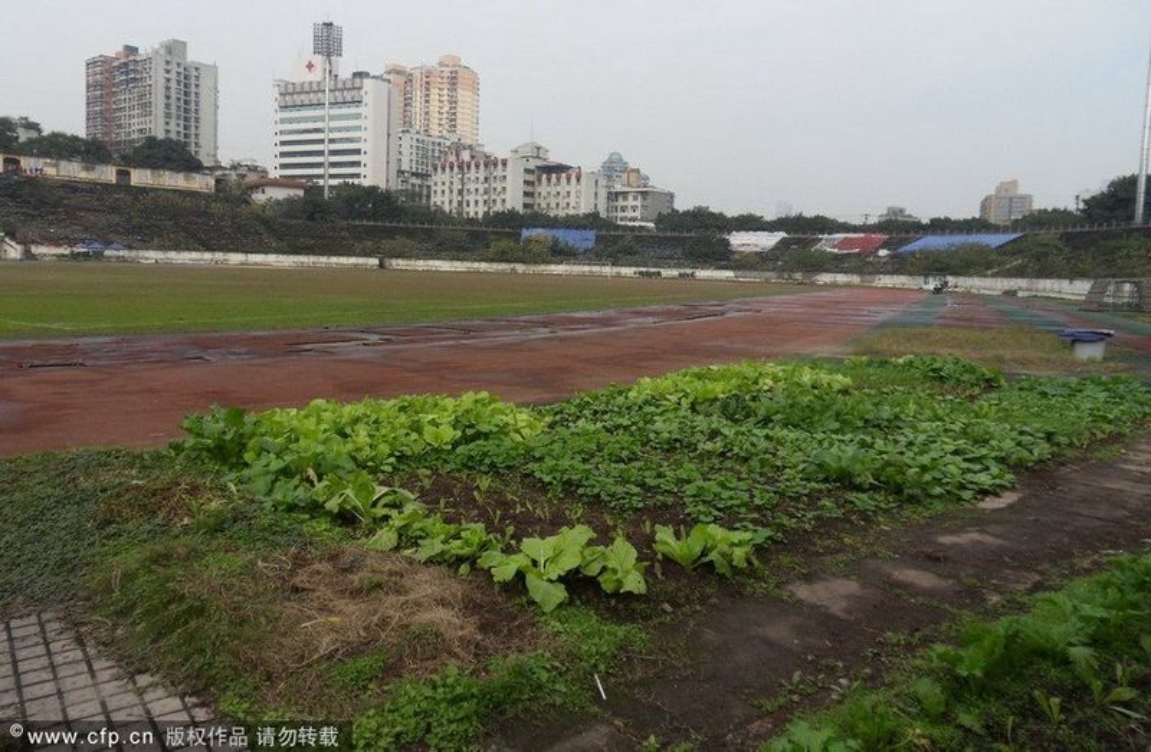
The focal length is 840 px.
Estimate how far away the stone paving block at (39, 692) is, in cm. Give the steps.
Edges: (22, 694), (56, 686)
Physical size: about 13.7 cm
Size in the image = sqrt((56 - 22)^2 + (694 - 686)^2) = 35 px
Distance = focal length * physical size / size in the image = 840 * 13.7 / 35 = 328.8 cm
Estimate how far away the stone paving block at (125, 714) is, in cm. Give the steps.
Edges: (109, 716), (144, 712)
Physical size: about 13.4 cm
Size in the image = sqrt((144 - 109)^2 + (716 - 712)^2) = 35 px
Distance = focal length * physical size / size in the image = 840 * 13.4 / 35 = 321.6 cm
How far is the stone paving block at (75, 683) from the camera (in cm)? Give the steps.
Edges: (57, 686), (92, 679)
Physical size: about 14.4 cm
Size in the image = sqrt((92 - 57)^2 + (686 - 679)^2) = 36 px
Distance = focal length * physical size / size in the image = 840 * 14.4 / 36 = 336.0 cm
